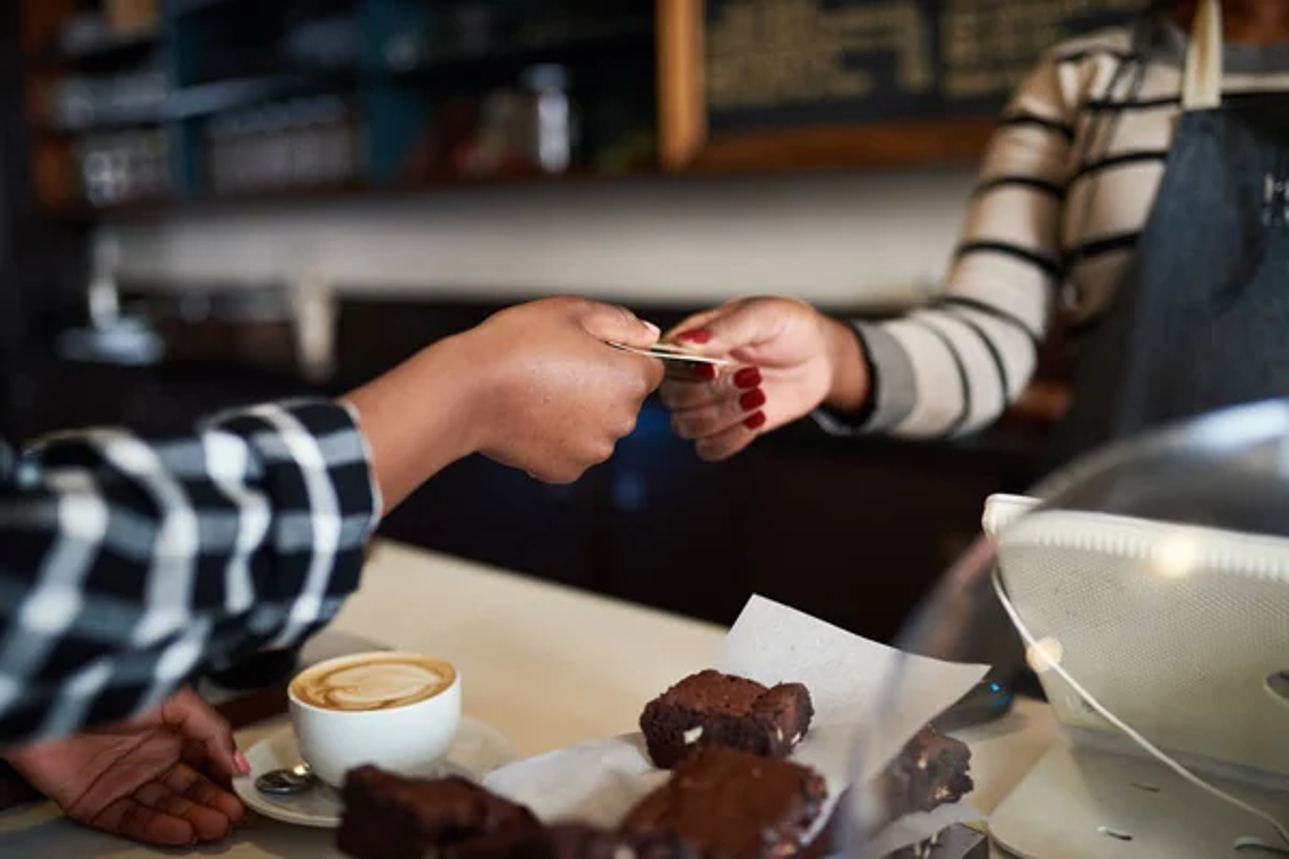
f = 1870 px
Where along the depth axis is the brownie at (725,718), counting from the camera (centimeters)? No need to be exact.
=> 88
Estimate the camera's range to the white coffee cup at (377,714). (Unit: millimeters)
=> 950
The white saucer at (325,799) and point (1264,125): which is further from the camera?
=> point (1264,125)
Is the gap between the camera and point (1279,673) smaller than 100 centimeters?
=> yes
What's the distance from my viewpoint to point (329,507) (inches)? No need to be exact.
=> 34
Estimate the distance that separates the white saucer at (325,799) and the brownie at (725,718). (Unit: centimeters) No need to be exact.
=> 23
